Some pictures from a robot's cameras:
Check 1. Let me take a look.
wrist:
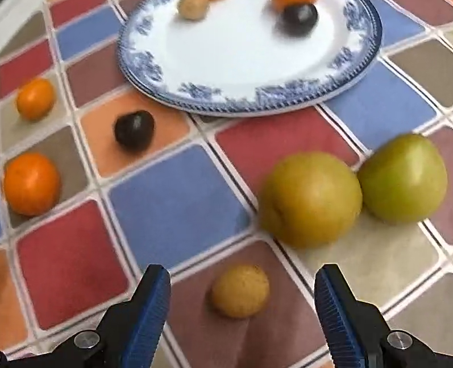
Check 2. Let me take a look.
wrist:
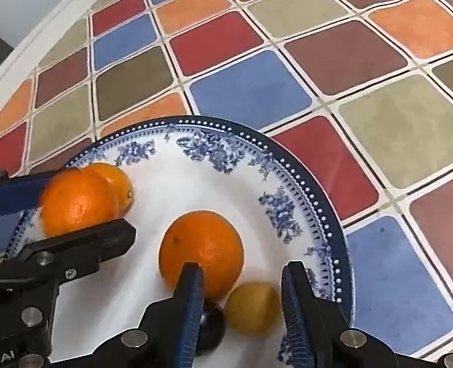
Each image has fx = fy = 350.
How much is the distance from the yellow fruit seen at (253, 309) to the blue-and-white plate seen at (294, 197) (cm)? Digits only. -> 5.8
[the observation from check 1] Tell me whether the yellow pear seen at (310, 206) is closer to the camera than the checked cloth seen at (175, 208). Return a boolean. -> true
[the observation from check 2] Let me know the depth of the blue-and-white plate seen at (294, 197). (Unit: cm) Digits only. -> 16.9
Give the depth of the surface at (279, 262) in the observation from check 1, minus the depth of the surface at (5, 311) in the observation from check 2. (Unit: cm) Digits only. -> 9.0
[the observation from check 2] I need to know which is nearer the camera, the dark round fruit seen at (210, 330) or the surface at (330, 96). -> dark round fruit seen at (210, 330)
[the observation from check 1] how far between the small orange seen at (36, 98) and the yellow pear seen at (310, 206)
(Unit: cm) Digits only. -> 22.2
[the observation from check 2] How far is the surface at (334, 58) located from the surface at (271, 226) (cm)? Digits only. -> 13.3
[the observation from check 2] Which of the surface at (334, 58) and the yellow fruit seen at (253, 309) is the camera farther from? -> surface at (334, 58)
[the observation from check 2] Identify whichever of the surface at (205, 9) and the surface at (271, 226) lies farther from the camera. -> surface at (205, 9)
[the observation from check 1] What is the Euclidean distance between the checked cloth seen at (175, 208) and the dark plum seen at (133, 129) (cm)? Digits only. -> 5.6
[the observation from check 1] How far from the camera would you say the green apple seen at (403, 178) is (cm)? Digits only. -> 14.9
